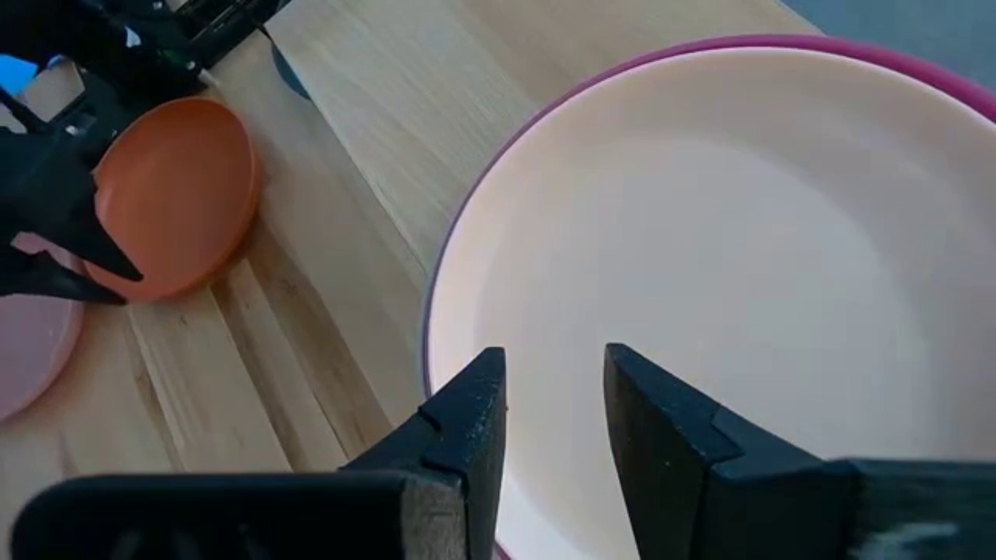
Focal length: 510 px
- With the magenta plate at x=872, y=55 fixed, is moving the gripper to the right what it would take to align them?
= yes
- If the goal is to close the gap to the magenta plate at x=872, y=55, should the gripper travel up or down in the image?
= up
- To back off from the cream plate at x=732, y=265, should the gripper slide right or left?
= left
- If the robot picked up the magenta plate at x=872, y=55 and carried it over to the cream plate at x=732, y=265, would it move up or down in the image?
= down
